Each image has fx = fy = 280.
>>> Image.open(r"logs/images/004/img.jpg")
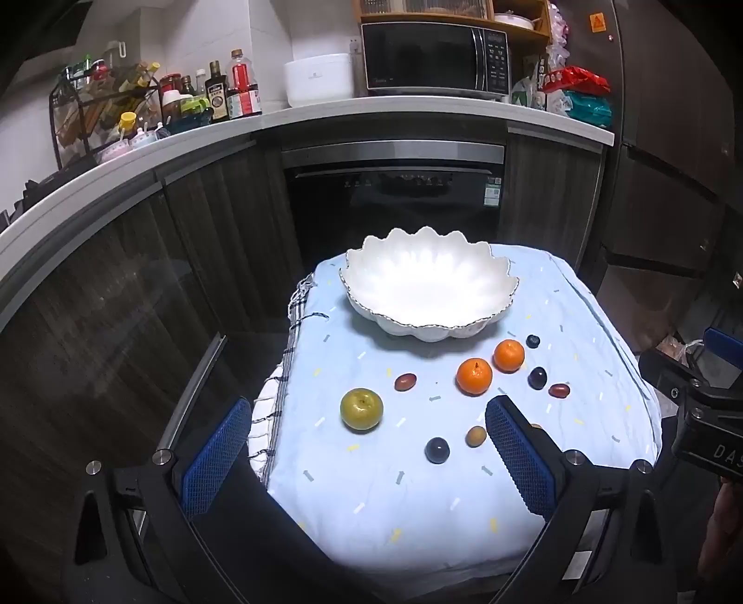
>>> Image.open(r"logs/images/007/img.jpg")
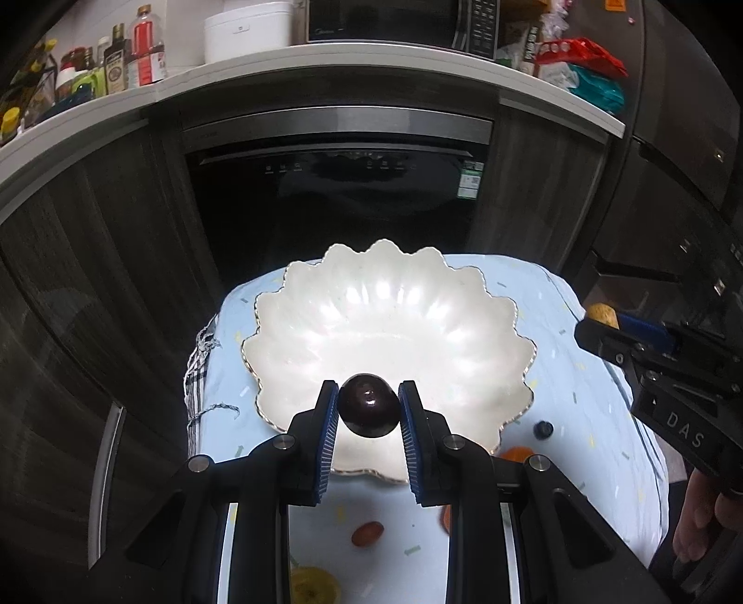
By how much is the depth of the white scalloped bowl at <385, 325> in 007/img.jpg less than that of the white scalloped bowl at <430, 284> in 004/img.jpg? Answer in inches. 6.3
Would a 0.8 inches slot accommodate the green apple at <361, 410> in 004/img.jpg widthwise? No.
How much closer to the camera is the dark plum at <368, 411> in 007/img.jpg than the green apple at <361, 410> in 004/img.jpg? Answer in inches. 7.3
